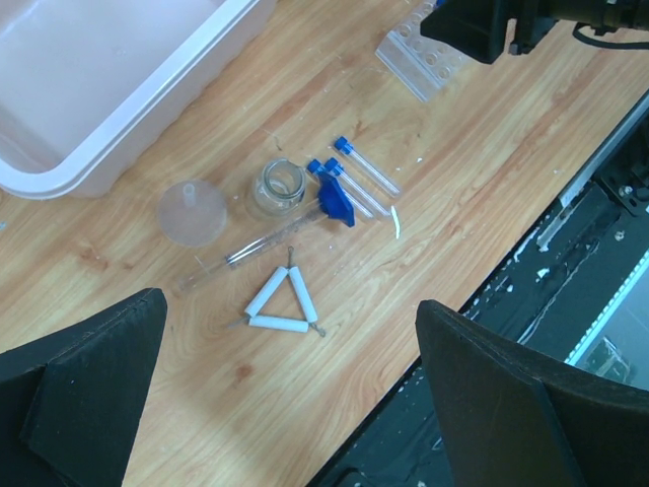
From the lens, the spot at pixel 97,331 is about 99 millimeters away.
Between the spot at pixel 474,87 and the spot at pixel 97,331, the distance is 487 millimeters.
The picture puts the spot at pixel 499,282 at a depth of 475 millimeters.
